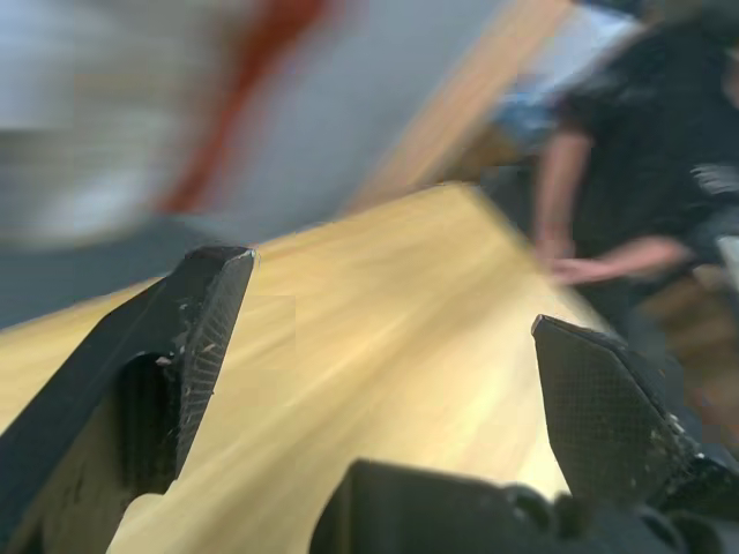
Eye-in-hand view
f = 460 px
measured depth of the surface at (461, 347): 12.9in
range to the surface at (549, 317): 4.0in
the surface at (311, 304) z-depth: 12.2in
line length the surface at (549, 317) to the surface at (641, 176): 39.2in
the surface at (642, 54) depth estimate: 36.2in
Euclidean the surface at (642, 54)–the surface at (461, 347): 36.6in
